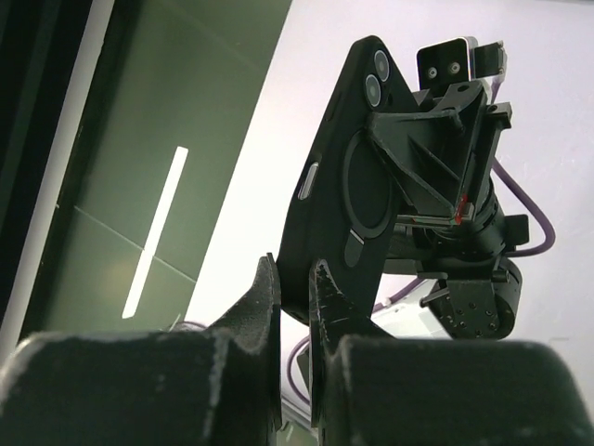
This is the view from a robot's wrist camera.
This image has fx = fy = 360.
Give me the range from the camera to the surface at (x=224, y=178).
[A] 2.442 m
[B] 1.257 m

[B]

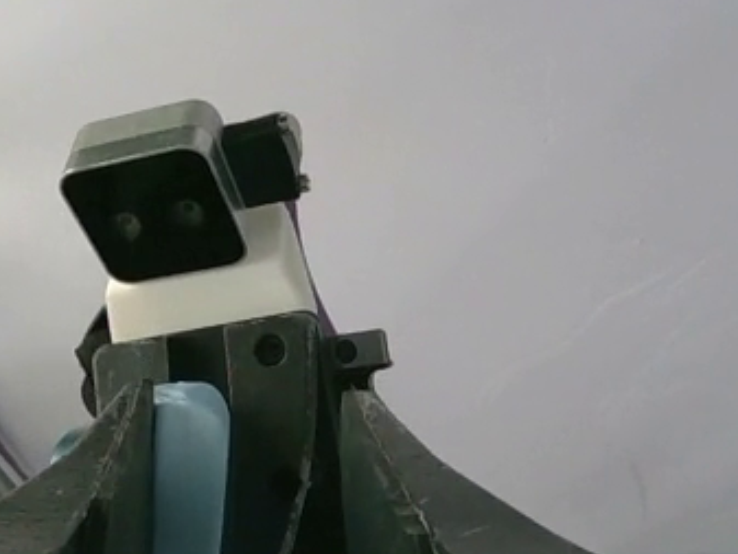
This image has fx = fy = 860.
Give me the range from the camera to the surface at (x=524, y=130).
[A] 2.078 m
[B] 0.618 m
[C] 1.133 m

[B]

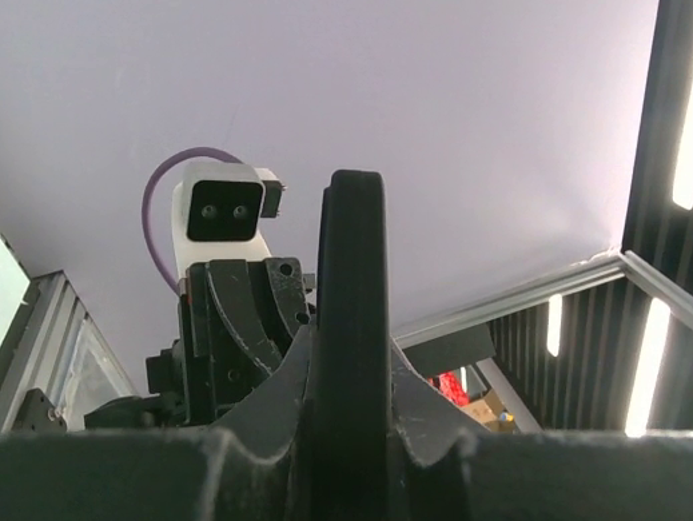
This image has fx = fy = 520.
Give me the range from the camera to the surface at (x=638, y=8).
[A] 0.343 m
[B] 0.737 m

[B]

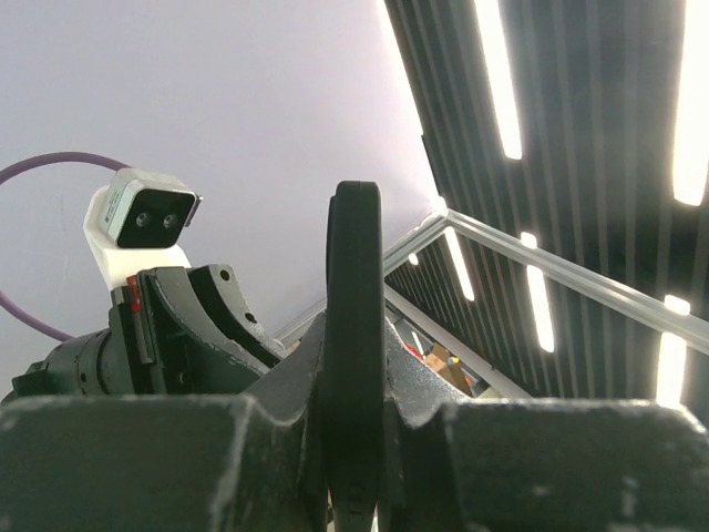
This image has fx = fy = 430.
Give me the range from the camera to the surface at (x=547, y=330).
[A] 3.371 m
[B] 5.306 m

[A]

